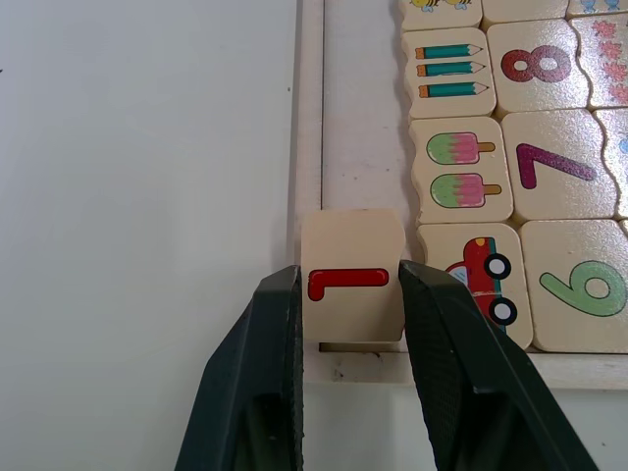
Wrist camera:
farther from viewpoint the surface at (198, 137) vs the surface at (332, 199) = surface at (198, 137)
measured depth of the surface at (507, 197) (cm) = 12
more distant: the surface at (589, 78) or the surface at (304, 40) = surface at (304, 40)
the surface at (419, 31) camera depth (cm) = 14
